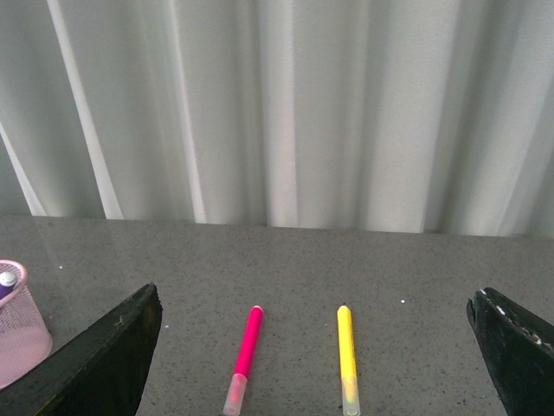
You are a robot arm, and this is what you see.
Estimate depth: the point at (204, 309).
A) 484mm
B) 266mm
A
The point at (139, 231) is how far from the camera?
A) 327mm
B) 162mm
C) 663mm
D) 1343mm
C
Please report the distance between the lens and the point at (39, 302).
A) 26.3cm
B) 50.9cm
B
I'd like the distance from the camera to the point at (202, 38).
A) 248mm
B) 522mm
B
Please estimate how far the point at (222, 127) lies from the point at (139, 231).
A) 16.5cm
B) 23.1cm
B
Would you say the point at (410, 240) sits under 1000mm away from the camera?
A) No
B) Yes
B
